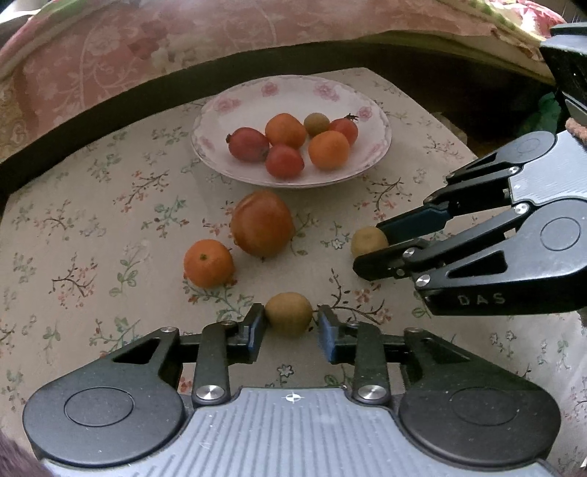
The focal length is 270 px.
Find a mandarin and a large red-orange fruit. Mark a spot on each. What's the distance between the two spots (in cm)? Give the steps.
Mandarin: pixel (208, 262), depth ≈ 16.5 cm
Large red-orange fruit: pixel (262, 224), depth ≈ 16.8 cm
Offset in the image plane ≈ 4.2 cm
Depth offset = 16.8 - 16.5 = 0.3 cm
Straight-line distance = √(offset in the image plane² + depth offset²) = √(4.2² + 0.3²) = 4.2 cm
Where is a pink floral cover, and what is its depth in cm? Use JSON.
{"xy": [146, 55], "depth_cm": 22.4}
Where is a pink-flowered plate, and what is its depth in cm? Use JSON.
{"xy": [293, 87], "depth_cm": 27.8}
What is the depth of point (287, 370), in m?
0.154
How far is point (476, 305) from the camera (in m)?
0.088
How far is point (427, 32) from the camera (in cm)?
32.7
